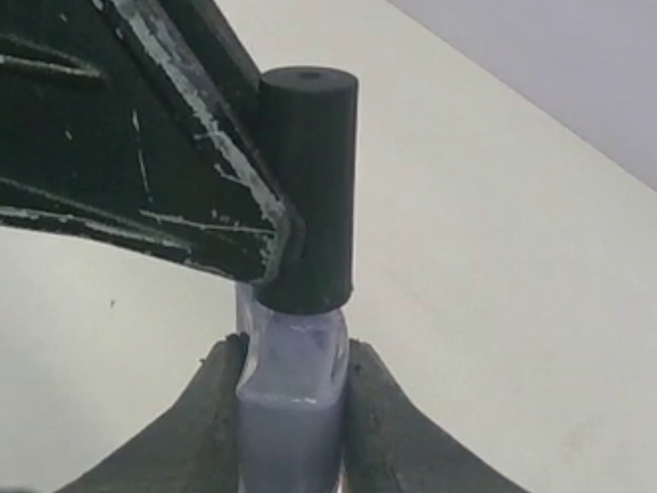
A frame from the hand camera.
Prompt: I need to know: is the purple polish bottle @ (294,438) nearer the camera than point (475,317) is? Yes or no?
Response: Yes.

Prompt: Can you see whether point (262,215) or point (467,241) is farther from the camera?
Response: point (467,241)

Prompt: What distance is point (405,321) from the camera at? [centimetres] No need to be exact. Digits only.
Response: 58

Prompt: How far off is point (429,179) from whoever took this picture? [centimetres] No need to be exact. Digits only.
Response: 67

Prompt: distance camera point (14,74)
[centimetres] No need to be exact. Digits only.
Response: 10

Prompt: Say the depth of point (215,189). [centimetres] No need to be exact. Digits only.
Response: 11

